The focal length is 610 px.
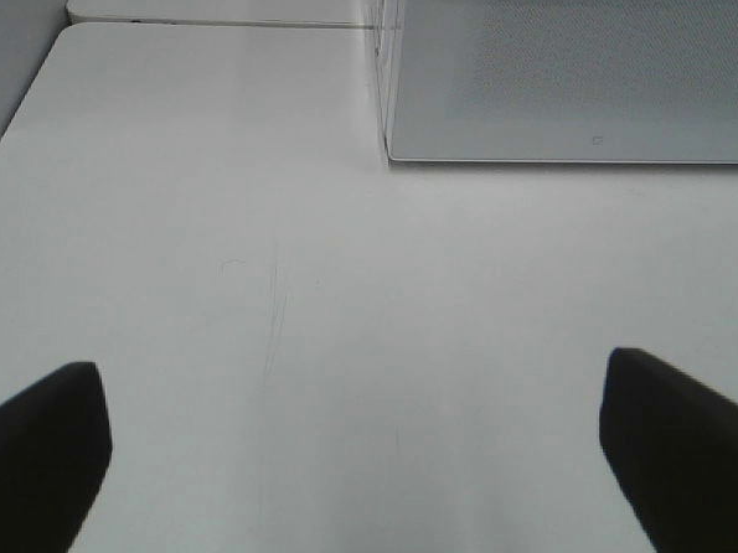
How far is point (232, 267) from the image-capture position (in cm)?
45.5

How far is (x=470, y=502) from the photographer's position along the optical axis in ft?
1.16

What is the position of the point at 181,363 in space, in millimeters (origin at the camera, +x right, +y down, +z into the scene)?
(-122, 57, 403)

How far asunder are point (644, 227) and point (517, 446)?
229 mm

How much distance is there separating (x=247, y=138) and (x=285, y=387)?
0.847 feet

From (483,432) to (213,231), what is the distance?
0.25 meters

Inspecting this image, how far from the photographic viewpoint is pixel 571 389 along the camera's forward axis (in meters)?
0.40

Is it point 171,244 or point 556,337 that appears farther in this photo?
point 171,244

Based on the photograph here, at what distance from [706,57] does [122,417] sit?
476 millimetres

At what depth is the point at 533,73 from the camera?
0.45 metres

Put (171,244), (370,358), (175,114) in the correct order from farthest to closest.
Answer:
(175,114)
(171,244)
(370,358)

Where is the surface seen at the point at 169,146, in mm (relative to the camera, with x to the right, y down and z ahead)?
(-178, -115, 540)

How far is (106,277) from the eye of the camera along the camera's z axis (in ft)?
1.46

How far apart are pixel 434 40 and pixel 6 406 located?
1.271 feet

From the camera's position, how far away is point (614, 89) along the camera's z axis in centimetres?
47.1

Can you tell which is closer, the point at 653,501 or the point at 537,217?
the point at 653,501

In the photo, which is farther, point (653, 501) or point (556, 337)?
point (556, 337)

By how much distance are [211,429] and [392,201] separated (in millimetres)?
234

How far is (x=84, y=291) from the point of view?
1.430 feet

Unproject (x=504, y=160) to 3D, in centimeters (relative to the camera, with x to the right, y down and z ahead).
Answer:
(11.6, -10.0, 52.4)

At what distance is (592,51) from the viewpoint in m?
0.44

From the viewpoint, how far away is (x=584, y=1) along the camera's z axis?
412mm

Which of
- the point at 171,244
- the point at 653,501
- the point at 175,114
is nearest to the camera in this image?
the point at 653,501
